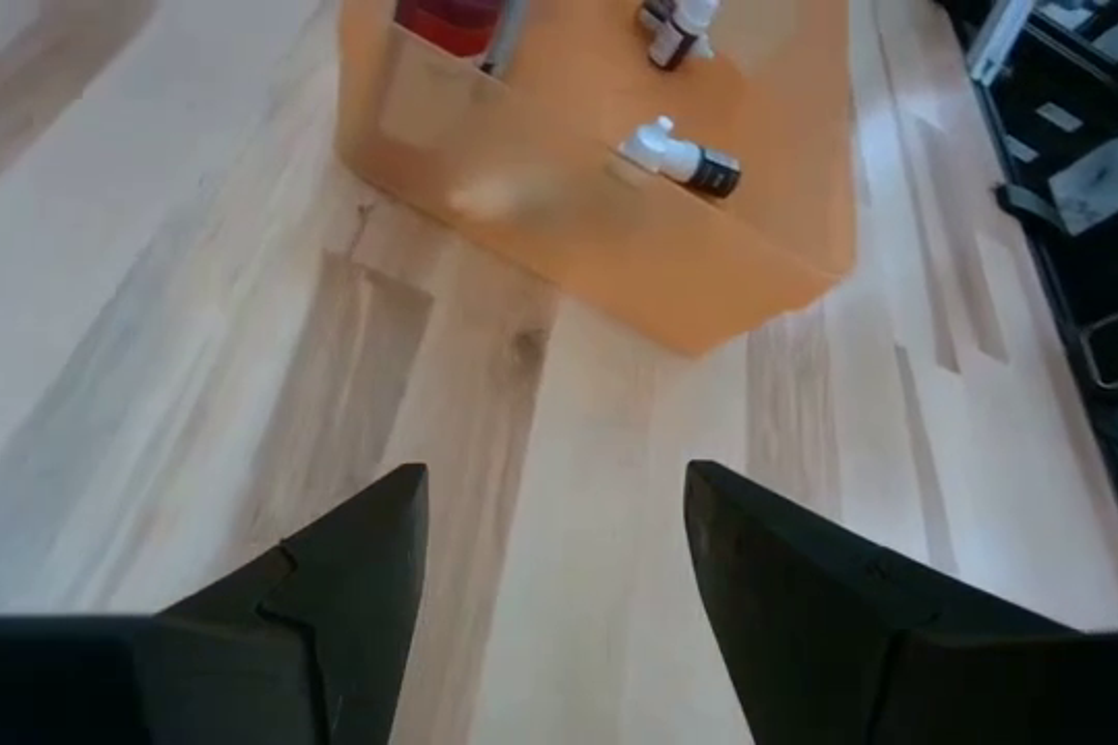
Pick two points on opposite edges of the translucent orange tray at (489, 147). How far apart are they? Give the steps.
Physical size ~ 17.9 cm
Opposite edges: (363, 176), (851, 176)
Apparent size = 851 - 363 = 488 px
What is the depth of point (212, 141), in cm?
22.8
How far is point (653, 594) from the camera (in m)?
0.212
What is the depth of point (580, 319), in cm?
25.6
